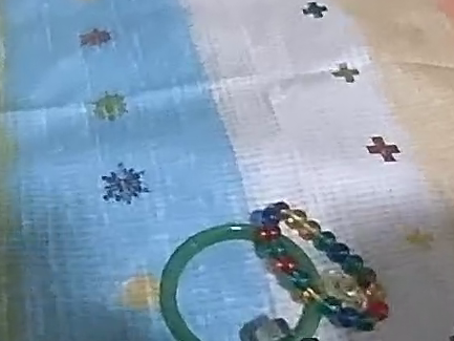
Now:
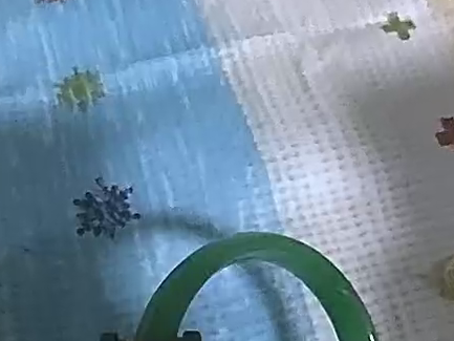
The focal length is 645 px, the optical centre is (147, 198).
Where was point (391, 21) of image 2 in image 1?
[341, 69]
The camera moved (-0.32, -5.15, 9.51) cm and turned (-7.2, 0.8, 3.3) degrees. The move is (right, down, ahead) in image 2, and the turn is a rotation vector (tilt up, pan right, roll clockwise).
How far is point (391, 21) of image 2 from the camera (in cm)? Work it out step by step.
Match in image 1: (341, 69)
Lens distortion: too large to triangulate
Estimated depth ≈ 26.7 cm
